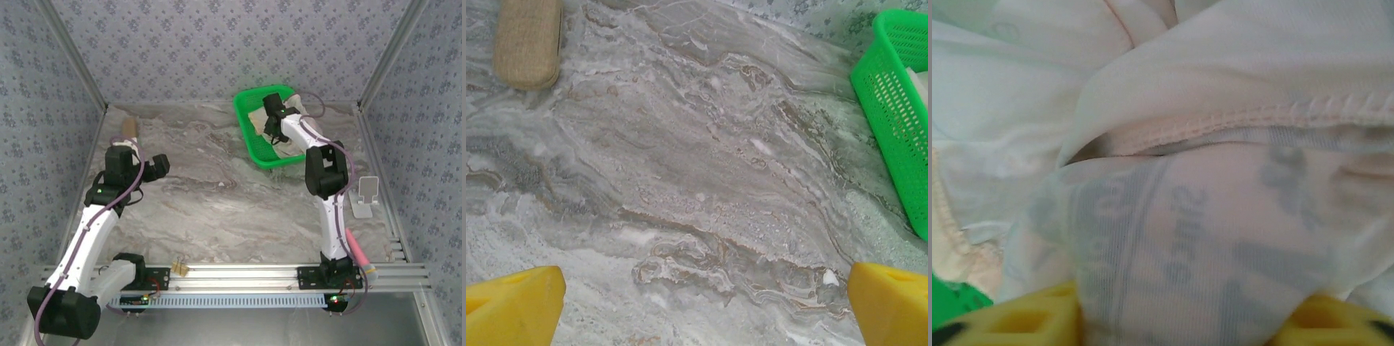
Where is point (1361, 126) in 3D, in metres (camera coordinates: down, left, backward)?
(-0.011, -0.045, -0.069)

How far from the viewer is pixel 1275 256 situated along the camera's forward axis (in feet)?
0.22

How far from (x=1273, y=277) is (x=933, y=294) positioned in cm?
16.6

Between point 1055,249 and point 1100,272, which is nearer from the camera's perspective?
point 1100,272

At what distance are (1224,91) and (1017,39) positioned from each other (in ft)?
0.43

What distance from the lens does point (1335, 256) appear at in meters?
0.07

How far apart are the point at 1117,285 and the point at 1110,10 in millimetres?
138

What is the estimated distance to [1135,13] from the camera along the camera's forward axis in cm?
15.1

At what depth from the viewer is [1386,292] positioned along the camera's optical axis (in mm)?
90

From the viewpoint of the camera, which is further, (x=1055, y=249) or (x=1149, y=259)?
(x=1055, y=249)

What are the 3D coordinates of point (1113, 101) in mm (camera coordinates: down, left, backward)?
(-20, 14, -85)

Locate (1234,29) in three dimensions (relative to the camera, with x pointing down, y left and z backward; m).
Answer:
(-0.036, -0.018, -0.076)

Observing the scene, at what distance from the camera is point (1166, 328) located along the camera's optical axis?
0.06 metres

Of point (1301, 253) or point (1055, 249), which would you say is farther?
point (1055, 249)

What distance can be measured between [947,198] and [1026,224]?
0.10 metres

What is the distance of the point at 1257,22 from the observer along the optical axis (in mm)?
73

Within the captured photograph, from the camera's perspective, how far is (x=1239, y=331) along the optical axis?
62 millimetres

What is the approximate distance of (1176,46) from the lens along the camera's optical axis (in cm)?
8.2

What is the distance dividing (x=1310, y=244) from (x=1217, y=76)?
1.74 inches

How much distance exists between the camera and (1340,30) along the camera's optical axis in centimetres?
6.5
